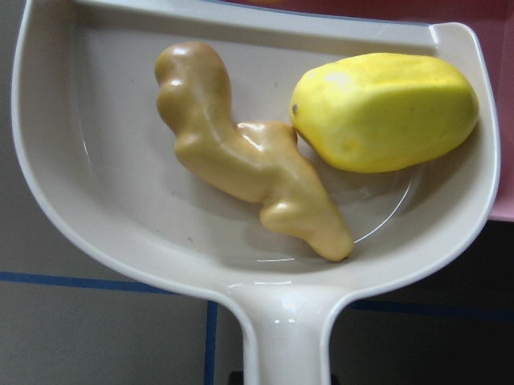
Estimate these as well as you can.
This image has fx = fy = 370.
Prompt: check: width of the yellow vegetable at 385,111 < 42 millimetres? Write 1 for yes and 0 for no.
Response: 0

Prompt: If you measured the yellow vegetable at 385,111 with a tape, what would you get along its longest side? A rough figure will do.
Response: 93 millimetres

Prompt: Length of the straight line joining the yellow vegetable at 385,111 and the ginger root at 250,151? A rough figure will do.
Response: 68 millimetres

